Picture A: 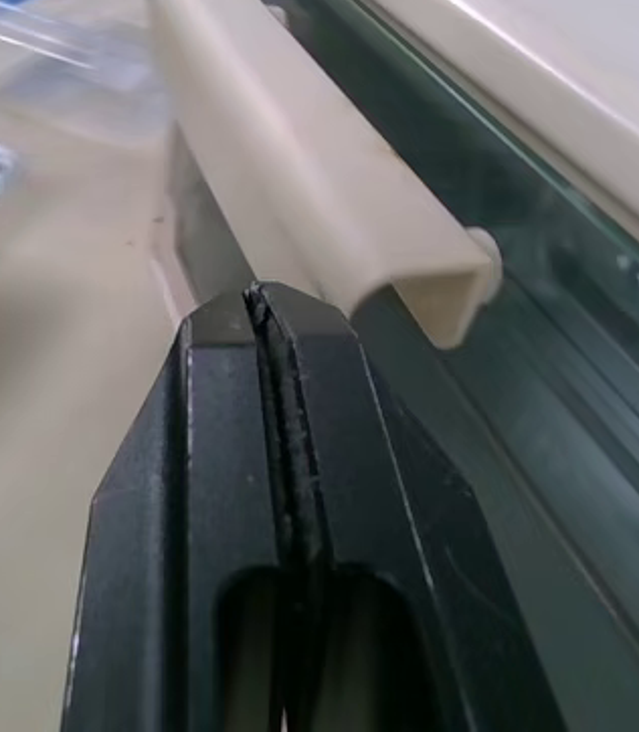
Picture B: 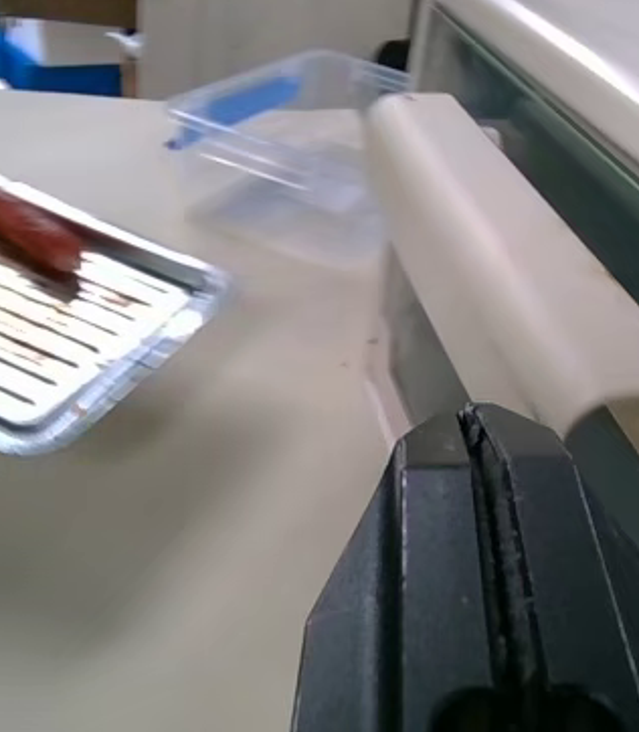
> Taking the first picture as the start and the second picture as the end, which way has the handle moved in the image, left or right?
right
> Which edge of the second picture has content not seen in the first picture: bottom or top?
top
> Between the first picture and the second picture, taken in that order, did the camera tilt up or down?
up
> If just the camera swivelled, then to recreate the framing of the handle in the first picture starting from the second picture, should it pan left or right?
right
